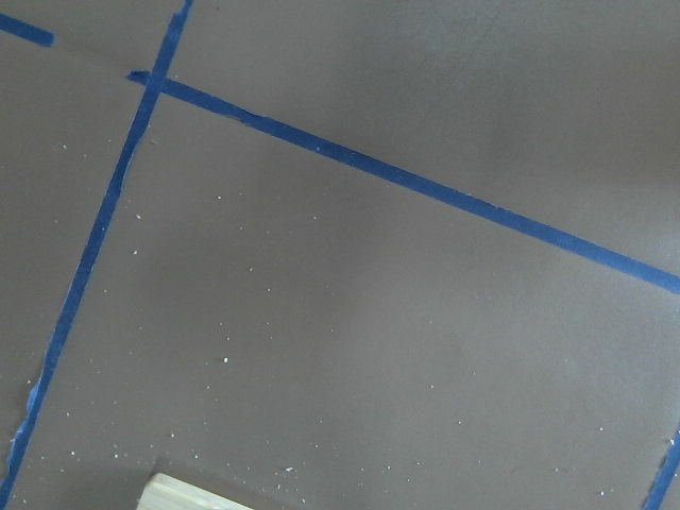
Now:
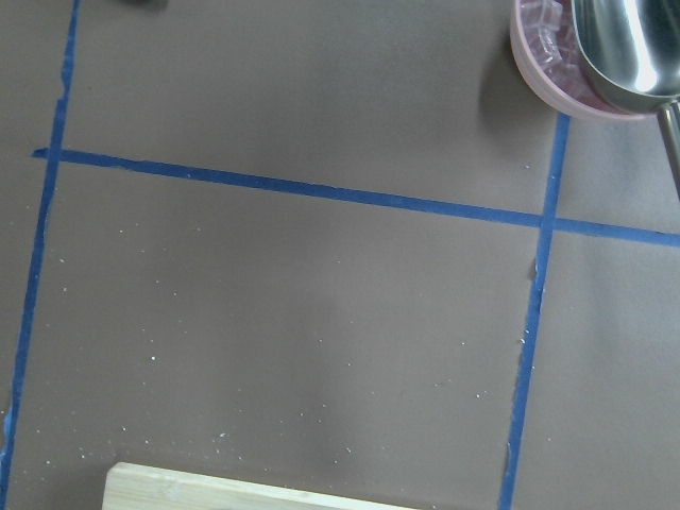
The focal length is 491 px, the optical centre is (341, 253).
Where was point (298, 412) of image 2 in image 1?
[384, 463]
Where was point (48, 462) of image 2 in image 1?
[72, 453]
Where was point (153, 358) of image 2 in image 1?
[225, 360]
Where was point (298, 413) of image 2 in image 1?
[384, 464]
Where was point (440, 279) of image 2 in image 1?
[594, 347]
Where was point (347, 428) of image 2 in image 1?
[439, 495]
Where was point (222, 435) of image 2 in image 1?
[288, 469]
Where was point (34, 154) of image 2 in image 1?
[131, 76]
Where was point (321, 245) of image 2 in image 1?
[460, 273]
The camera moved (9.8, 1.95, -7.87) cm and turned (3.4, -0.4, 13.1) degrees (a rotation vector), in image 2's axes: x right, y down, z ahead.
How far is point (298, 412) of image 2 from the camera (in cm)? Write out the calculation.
Match in image 1: (384, 463)
Lens distortion: small
With the camera's turn undone = (384, 463) rotated by (-3.4, 0.4, -13.1) degrees = (440, 482)
Parallax in x = 440 − 298 = 142 px
Pixels from centre = 440 − 341 = 99 px
Depth = (focal length × move right − pixels from centre × move ahead) / parallax = (491 × 9.8 − 99 × (-7.87)) / 142 = (4811.8 − (-779.13)) / 142 = 5590.93 / 142 = 39.4 cm
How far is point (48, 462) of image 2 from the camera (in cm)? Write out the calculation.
Match in image 1: (72, 453)
Lens distortion: small
With the camera's turn undone = (72, 453) rotated by (-3.4, 0.4, -13.1) degrees = (125, 544)
Parallax in y = 544 − 462 = 82 px
Pixels from centre = 544 − 253 = 291 px
Depth = (focal length × move down − pixels from centre × move ahead) / parallax = (491 × 1.95 − 291 × (-7.87)) / 82 = (957.45 − (-2290.17)) / 82 = 3247.62 / 82 = 39.6 cm
